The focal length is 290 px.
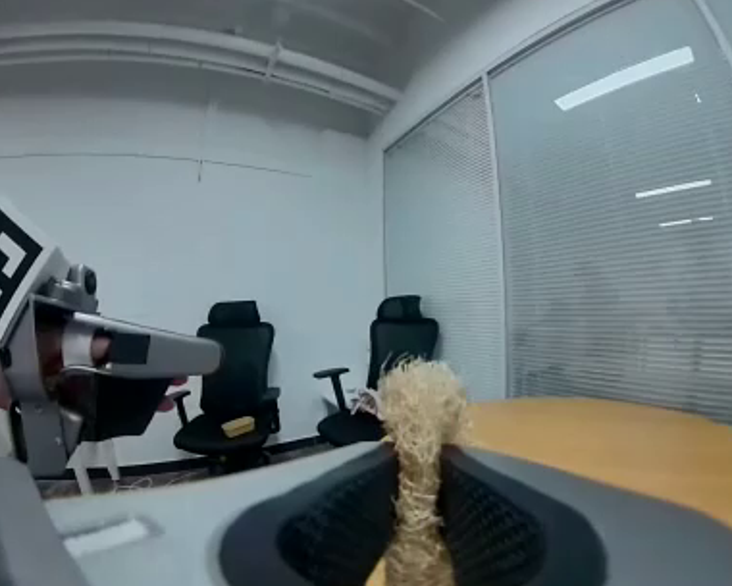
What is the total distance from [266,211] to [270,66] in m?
1.01

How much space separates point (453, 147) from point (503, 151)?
393mm

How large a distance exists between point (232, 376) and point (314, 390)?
633 millimetres

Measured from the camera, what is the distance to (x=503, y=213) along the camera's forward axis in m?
1.28

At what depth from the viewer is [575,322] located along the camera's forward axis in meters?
0.96

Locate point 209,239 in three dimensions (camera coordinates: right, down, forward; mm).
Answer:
(-1098, -366, 1962)

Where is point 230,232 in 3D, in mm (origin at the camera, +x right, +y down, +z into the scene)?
(-967, -426, 2017)

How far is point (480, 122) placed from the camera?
1.40 metres

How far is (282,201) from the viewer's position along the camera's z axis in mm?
2167

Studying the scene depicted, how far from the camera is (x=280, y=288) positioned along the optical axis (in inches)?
83.74

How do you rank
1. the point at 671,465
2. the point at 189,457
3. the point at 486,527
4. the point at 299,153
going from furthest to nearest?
the point at 299,153 → the point at 189,457 → the point at 671,465 → the point at 486,527

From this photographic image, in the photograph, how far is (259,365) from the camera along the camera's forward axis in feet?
6.09

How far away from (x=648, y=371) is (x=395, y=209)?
73.53 inches

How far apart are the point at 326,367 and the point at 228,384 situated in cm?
72.1

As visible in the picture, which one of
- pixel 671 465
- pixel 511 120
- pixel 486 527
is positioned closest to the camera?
pixel 486 527

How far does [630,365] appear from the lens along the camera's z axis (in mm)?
745

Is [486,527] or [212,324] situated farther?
[212,324]

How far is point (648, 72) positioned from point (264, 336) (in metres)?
2.40

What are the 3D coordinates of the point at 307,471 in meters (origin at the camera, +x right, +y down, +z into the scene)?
(-0.020, 0.054, 0.082)

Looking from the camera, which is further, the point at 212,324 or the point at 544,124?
the point at 212,324

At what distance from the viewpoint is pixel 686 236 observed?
58.3 centimetres

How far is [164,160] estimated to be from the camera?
184.8 centimetres

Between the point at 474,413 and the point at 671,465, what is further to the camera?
the point at 474,413
